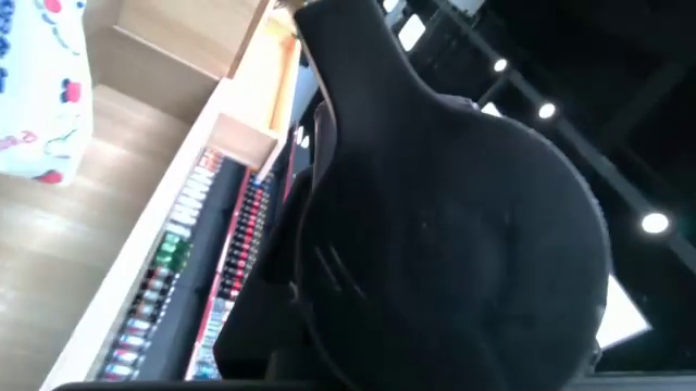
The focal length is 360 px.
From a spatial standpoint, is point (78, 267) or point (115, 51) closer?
point (78, 267)

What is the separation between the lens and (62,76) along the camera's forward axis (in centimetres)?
35.1

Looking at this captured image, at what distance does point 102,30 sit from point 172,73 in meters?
0.145

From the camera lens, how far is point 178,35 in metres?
0.763

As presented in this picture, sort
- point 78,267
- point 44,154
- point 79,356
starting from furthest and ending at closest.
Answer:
point 78,267 > point 44,154 > point 79,356

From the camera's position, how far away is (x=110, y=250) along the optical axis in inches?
21.98

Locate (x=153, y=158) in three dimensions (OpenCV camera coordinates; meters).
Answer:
(-0.401, -0.069, 0.734)

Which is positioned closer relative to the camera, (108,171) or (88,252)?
(88,252)

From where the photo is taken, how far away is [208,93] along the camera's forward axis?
827 mm

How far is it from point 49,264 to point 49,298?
0.052 m

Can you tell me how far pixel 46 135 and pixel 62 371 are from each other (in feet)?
0.822

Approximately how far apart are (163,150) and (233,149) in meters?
0.205

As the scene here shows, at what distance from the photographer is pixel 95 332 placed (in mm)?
321

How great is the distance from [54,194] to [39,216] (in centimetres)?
5.0

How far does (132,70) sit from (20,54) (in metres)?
0.497

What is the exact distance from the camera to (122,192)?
0.637 m

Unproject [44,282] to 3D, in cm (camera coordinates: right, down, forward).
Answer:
(-41.4, 12.6, 47.8)

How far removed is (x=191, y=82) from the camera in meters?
0.805

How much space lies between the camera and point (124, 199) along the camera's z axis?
63.2cm

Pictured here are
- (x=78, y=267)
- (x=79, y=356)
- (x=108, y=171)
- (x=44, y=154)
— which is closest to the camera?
(x=79, y=356)

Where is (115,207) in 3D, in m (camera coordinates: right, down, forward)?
(-0.401, 0.030, 0.610)

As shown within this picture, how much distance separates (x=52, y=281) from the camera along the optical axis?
1.593 feet

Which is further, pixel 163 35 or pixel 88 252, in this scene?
pixel 163 35
